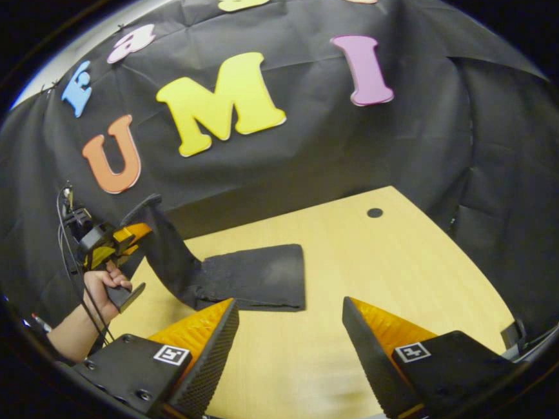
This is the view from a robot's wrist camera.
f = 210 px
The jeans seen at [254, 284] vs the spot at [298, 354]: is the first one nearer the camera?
No.
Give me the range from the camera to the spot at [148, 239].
35 cm.
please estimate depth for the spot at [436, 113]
47 cm.
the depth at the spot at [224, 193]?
63 cm.
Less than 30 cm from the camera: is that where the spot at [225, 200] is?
No.
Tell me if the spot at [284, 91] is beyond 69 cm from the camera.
No.
